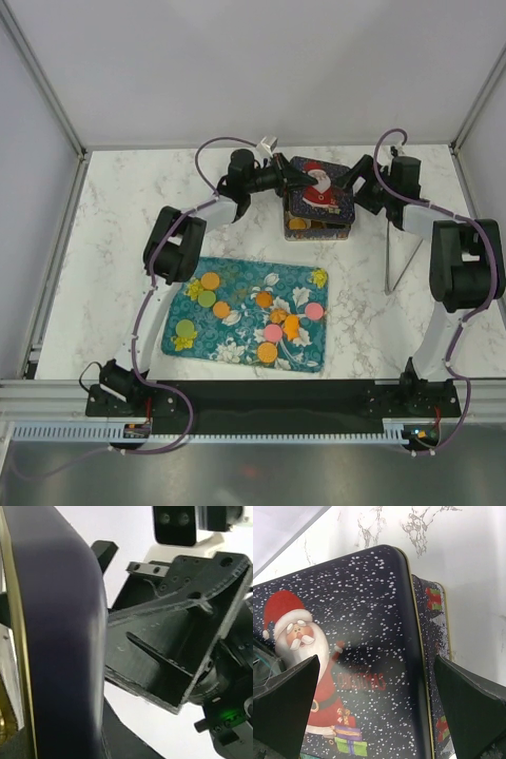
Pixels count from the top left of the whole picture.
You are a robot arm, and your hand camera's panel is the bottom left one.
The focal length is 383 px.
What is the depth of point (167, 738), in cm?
80.1
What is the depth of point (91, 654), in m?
0.062
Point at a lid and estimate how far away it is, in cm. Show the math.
Position in the image: (55, 628)
Opposite edges: (20, 675), (102, 665)
Apparent size = sqrt((102 - 20)**2 + (675 - 665)**2) = 83 px
Physical size ~ 1.4 cm
Depth = focal length * physical size / apparent size = 383 * 1.4 / 83 = 6.5 cm
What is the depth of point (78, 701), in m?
0.065
